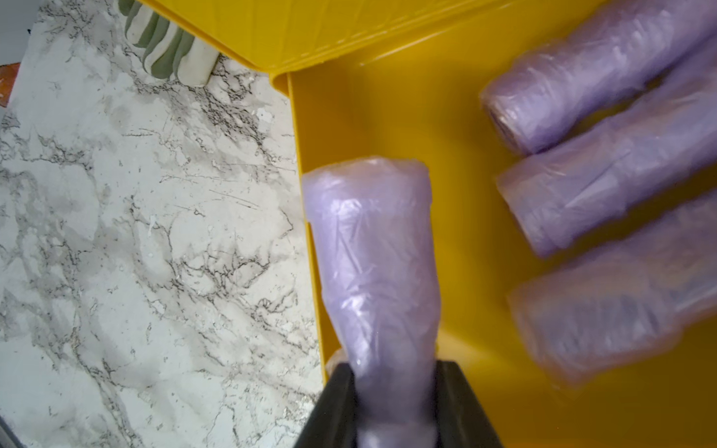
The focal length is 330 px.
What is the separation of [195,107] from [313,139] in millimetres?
158

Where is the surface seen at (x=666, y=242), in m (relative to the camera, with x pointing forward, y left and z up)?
(0.104, -0.104, -0.006)

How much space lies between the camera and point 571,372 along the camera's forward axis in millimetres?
113

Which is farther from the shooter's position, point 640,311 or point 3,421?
point 3,421

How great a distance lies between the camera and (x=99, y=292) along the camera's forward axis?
28.8 centimetres

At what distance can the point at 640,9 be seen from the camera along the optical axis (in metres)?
0.103

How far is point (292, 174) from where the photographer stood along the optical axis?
0.698ft

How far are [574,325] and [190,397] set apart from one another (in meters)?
0.236

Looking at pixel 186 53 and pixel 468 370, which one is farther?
pixel 186 53

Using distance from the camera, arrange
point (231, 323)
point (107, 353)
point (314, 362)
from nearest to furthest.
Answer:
1. point (314, 362)
2. point (231, 323)
3. point (107, 353)

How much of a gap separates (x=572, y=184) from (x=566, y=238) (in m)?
0.019

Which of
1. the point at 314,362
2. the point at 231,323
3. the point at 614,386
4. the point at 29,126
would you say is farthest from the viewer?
the point at 29,126

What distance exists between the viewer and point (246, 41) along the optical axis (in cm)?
10.3

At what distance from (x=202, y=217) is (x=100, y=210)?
0.116m

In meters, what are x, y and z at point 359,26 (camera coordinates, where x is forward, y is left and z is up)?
(0.098, -0.001, 0.057)

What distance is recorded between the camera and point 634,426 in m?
0.129

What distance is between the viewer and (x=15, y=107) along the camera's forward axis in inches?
14.46

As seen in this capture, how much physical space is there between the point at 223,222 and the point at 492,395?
0.619 feet

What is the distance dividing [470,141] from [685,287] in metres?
0.096

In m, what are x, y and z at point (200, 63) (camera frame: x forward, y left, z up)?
(0.243, 0.114, 0.110)

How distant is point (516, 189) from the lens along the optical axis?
0.119 m

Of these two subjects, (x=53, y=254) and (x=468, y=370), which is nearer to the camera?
(x=468, y=370)

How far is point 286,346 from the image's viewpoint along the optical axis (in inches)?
8.18
